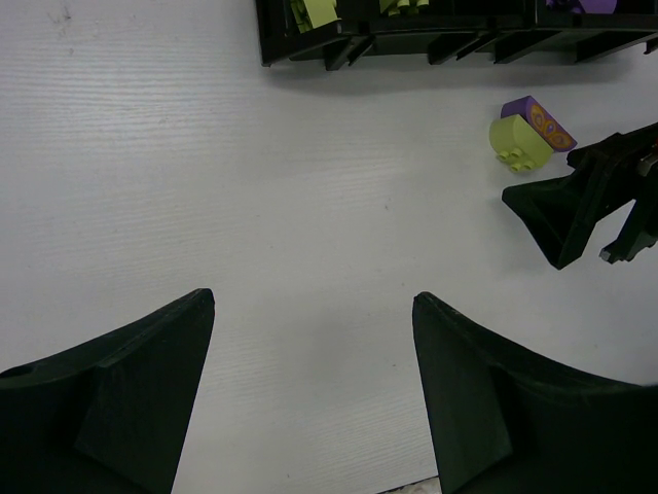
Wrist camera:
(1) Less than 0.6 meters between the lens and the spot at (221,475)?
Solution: Yes.
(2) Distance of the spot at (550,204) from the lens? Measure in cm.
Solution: 28.4
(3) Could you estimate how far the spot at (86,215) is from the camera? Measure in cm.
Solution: 28.2
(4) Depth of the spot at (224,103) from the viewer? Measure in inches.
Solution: 11.6
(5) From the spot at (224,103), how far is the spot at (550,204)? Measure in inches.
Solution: 9.7
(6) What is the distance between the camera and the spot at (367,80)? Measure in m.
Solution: 0.320
